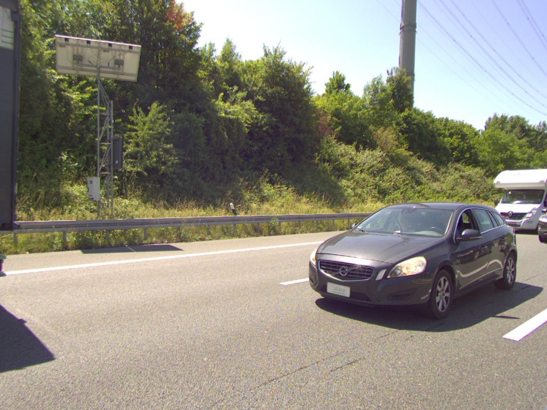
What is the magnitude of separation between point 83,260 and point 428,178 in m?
34.9

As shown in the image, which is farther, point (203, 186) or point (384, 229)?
point (203, 186)

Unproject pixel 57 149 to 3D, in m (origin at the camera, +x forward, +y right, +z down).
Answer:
(16.69, -9.12, -2.25)

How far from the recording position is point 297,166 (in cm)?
3012

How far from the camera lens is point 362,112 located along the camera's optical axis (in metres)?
39.3

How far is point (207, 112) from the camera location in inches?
906

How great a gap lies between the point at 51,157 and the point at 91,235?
5695 mm

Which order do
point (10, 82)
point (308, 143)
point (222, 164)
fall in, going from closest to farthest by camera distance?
point (10, 82)
point (222, 164)
point (308, 143)

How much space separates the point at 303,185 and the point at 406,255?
21.8m

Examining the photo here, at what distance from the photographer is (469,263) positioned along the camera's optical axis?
6119mm

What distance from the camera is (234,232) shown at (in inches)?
639

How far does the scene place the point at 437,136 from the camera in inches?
2083

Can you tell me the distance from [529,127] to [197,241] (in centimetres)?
8134

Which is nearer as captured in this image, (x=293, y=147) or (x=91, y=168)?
(x=91, y=168)

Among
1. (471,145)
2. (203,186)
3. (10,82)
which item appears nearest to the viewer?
(10,82)

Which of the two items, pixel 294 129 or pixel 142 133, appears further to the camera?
pixel 294 129

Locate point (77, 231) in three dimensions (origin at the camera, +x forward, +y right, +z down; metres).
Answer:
(12.00, -5.89, 0.77)

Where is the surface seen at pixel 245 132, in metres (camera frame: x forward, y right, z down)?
(26.79, -1.82, -4.48)

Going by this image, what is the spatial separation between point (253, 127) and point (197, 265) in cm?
1801

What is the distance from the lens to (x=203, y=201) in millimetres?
19978

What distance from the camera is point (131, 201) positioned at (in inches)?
642

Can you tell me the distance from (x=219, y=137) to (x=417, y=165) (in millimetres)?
27185

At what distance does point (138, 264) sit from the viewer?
8.91m
